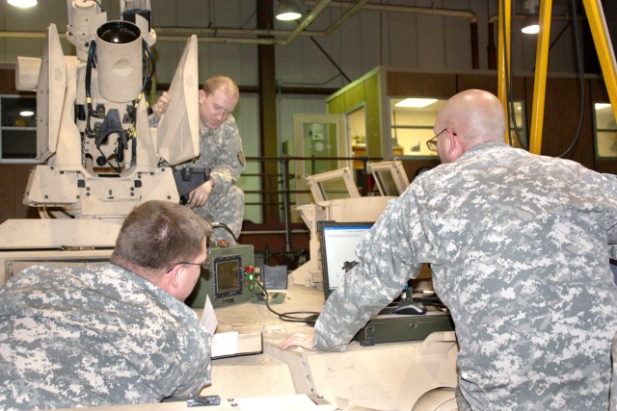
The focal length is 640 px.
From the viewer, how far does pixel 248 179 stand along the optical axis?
35.1ft

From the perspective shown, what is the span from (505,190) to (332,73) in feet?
32.2

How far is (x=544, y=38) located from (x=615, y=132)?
8.67 meters

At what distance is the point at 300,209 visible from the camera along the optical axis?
13.1 feet

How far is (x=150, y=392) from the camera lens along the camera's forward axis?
1.38 metres

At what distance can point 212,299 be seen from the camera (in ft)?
8.92

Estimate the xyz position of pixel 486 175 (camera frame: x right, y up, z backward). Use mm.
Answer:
(493, 83, -1767)

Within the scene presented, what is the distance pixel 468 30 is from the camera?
11.9 metres

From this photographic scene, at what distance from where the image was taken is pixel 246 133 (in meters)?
10.6

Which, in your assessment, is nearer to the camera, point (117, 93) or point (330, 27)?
point (117, 93)

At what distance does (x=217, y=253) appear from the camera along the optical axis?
2.72 m

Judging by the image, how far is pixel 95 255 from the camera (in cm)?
238

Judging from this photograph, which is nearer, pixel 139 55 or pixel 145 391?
pixel 145 391

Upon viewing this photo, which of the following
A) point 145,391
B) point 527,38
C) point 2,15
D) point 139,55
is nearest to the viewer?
point 145,391

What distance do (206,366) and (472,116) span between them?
1.07m

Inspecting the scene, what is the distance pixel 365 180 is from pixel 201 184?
5.37 meters

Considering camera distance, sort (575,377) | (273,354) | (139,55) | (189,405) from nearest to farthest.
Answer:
1. (189,405)
2. (575,377)
3. (273,354)
4. (139,55)

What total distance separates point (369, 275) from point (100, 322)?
83cm

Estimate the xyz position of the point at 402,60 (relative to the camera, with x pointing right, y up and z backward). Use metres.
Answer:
(1.71, 2.65, -11.59)

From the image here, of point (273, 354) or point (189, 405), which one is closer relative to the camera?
point (189, 405)

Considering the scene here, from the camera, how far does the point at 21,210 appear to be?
8.18 metres

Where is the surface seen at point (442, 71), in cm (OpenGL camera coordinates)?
(203, 204, -968)

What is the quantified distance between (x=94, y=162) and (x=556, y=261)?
188 centimetres
